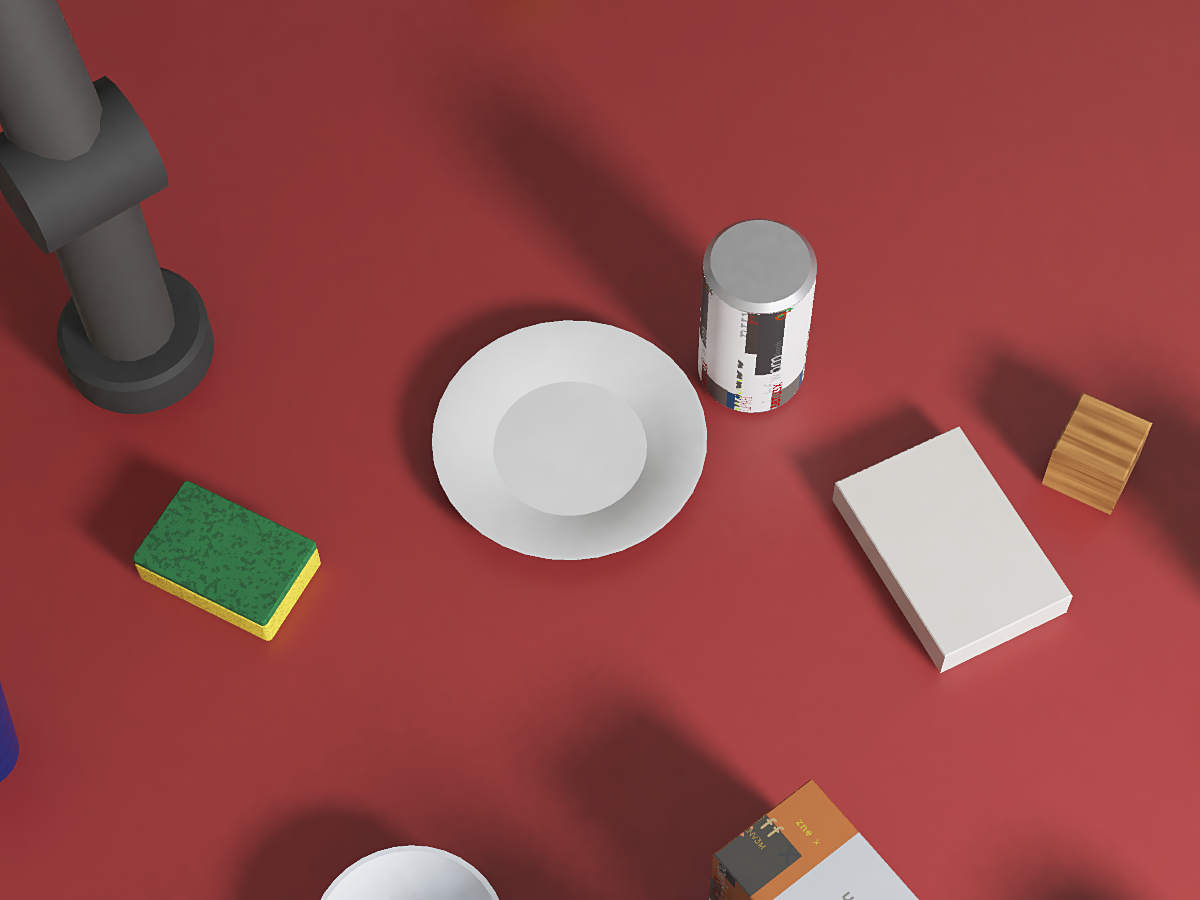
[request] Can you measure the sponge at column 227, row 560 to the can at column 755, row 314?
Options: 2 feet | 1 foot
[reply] 1 foot
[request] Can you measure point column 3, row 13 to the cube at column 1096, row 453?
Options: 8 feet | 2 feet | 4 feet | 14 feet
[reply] 2 feet
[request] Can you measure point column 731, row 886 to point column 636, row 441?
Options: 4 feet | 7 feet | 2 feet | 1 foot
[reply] 1 foot
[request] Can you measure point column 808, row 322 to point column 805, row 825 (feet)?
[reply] 1 foot
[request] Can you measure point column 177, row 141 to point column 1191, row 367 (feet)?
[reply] 2 feet
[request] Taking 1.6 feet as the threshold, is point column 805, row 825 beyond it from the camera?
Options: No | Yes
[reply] Yes
